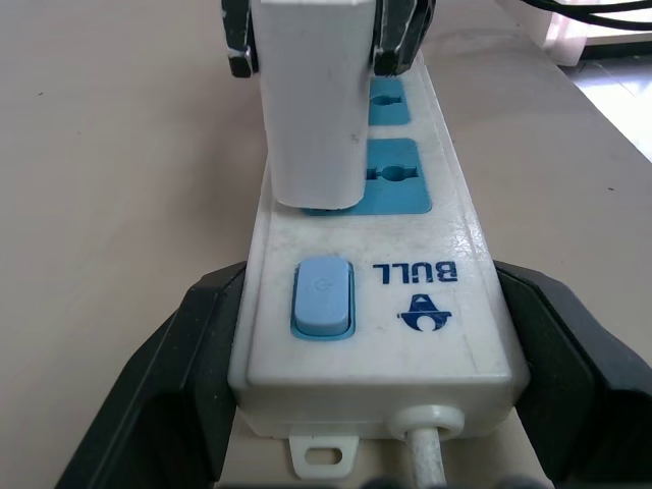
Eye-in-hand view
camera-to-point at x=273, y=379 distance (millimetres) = 73
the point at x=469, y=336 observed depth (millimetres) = 78
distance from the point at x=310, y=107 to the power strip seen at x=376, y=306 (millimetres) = 42
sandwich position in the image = not in frame
